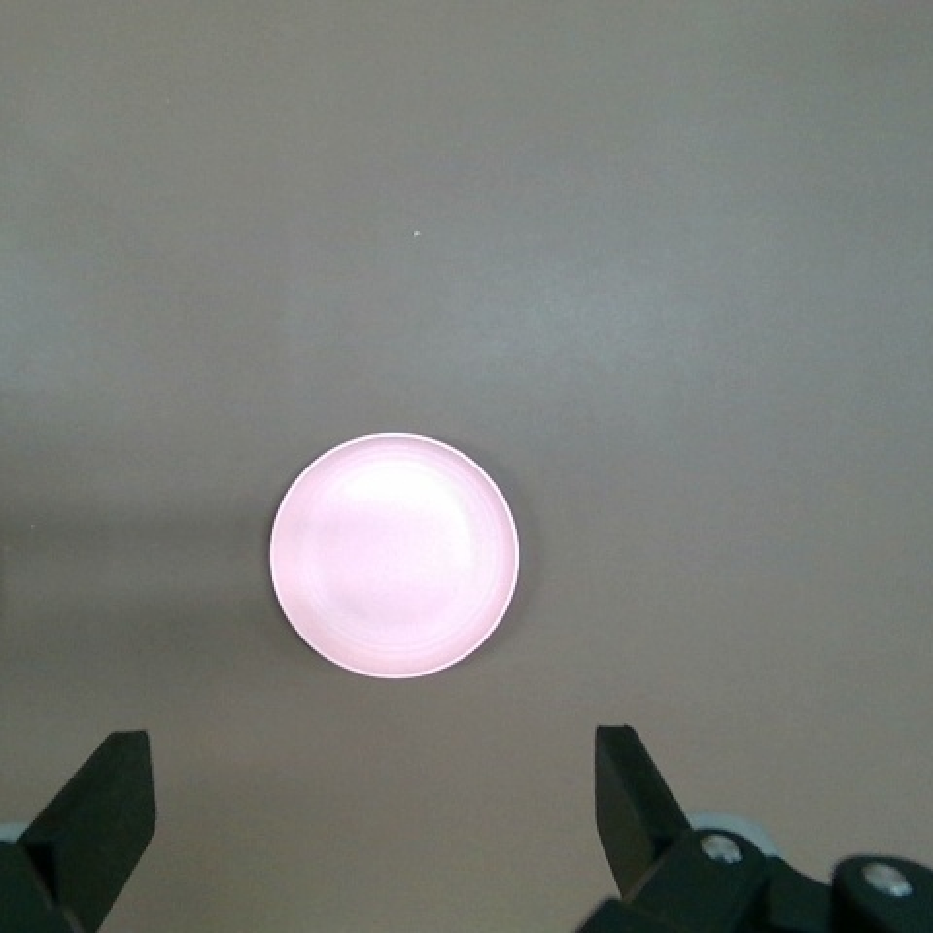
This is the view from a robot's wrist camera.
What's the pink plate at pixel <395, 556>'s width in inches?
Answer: 7.8 in.
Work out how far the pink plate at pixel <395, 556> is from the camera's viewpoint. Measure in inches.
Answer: 24.0 in.
